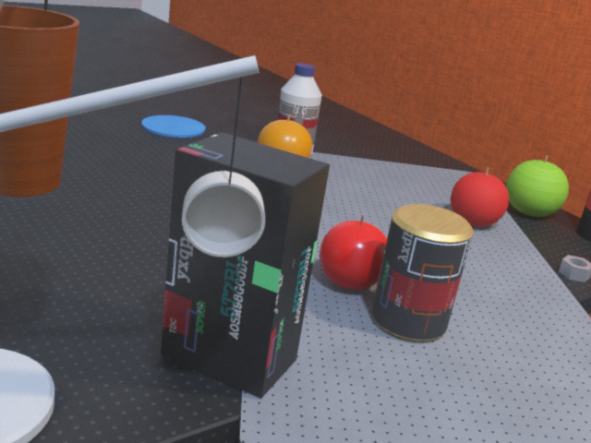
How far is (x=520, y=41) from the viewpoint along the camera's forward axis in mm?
1172

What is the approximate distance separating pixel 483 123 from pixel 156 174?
2.118ft

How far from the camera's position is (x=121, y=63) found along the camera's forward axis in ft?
4.782

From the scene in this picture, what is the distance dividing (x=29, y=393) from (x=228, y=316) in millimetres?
147

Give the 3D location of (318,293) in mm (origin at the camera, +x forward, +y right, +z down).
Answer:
(686, 23, 72)

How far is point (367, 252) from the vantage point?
665 millimetres

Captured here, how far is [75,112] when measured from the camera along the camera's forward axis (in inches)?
15.31

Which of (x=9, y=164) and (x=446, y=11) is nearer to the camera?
(x=9, y=164)

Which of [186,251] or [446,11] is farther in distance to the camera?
[446,11]

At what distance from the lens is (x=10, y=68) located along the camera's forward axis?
406 millimetres

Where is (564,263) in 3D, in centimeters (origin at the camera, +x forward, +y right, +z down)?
(80.5, 31.9, 5.0)

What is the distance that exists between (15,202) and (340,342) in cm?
41.5

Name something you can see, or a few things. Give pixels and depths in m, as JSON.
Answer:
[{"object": "cup", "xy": [19, 83], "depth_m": 0.412}, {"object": "cap", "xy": [223, 214], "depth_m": 0.445}, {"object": "bottle", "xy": [301, 100], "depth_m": 1.027}, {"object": "nut", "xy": [576, 269], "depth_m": 0.792}]

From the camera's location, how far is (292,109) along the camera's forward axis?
3.395ft

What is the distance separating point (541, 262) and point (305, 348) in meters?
0.379

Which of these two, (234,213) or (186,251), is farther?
(186,251)

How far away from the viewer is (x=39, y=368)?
502 mm

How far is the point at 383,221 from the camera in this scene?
34.44 inches
